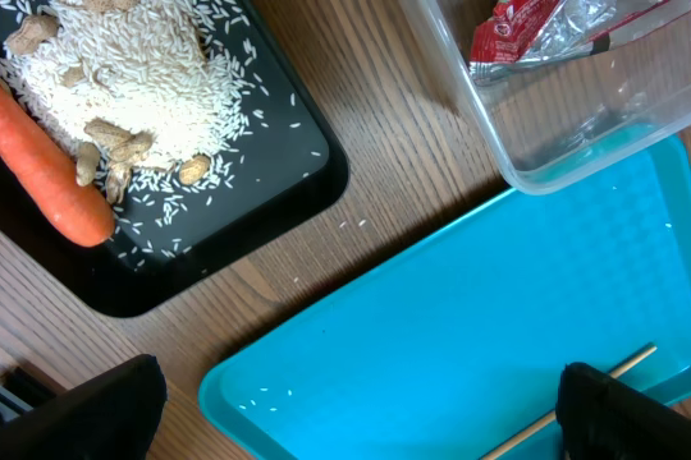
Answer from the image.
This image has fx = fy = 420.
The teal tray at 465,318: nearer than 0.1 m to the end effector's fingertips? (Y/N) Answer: N.
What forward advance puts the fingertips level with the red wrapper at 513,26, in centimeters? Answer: Approx. 16.0 cm.
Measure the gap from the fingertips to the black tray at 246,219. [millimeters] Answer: Approx. 208 mm.
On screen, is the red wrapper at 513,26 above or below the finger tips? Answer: Above.
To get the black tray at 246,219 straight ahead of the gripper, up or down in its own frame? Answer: Down.
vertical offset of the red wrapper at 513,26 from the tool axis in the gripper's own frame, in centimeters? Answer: 7.3 cm up.
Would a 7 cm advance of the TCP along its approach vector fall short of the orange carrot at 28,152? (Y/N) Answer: Y.
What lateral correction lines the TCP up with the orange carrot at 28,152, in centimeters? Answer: 18.3 cm left.
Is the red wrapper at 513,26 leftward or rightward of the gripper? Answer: Right.
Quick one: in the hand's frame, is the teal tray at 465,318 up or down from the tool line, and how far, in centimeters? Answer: 14.5 cm down.
